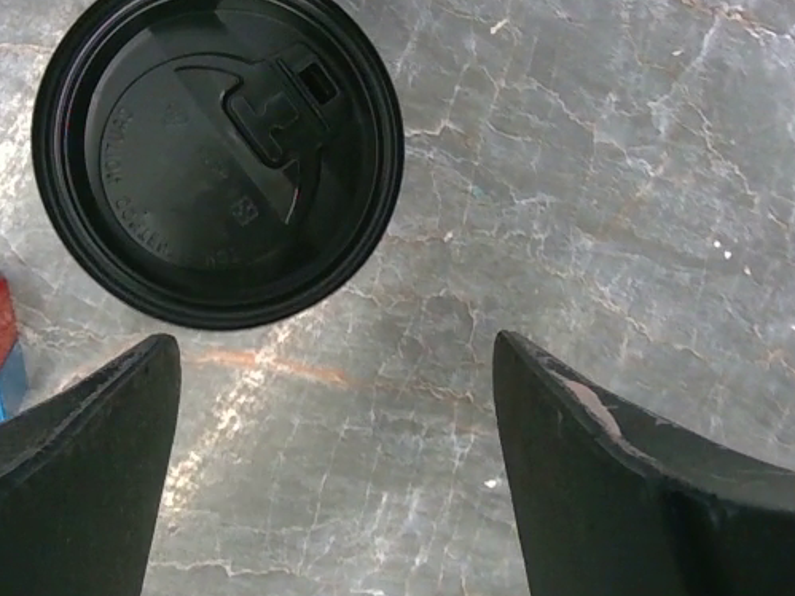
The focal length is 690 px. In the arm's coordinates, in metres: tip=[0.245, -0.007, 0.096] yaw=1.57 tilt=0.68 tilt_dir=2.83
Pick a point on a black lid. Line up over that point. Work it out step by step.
Black lid: at (215, 126)
Spot straight below the gripper: (298, 299)
Offset right in the picture ≈ -0.019 m
Offset up in the picture ≈ 0.046 m
Picture right, in the arm's axes = (cos(yaw), sin(yaw)) = (cos(1.57), sin(1.57)) = (0.001, 1.000)
Picture up, in the arm's axes = (-sin(yaw), cos(yaw)) = (-1.000, 0.001)
Move = offset right × picture right + offset up × picture up = -0.019 × (0.001, 1.000) + 0.046 × (-1.000, 0.001) = (-0.046, -0.019) m
Goal = tip + move = (0.245, -0.007) + (-0.046, -0.019) = (0.199, -0.026) m
Distance to move = √((-0.046)² + (-0.019)²) = 0.050 m
Already lined up (within 0.02 m)? 0.050 ≥ 0.02, so no
